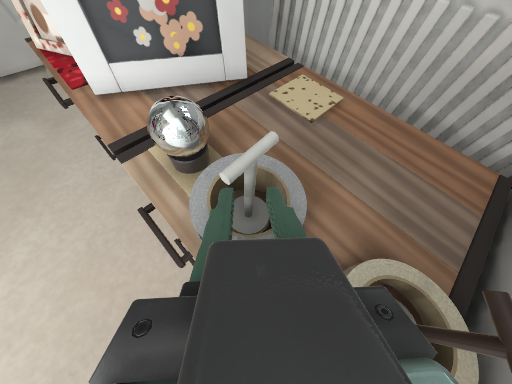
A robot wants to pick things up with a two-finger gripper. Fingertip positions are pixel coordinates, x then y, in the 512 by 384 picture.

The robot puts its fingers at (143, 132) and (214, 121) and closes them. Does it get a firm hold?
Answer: Yes

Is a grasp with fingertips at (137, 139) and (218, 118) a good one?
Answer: Yes

